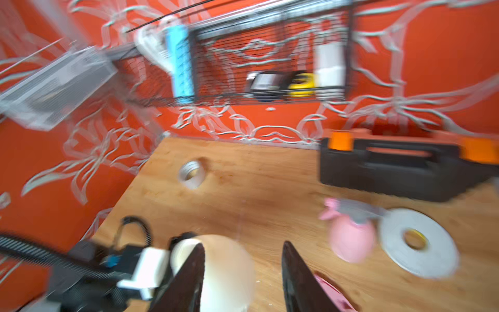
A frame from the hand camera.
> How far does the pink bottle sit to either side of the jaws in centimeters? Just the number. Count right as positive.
19.6
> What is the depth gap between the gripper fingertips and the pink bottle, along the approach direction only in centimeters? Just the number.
16.1
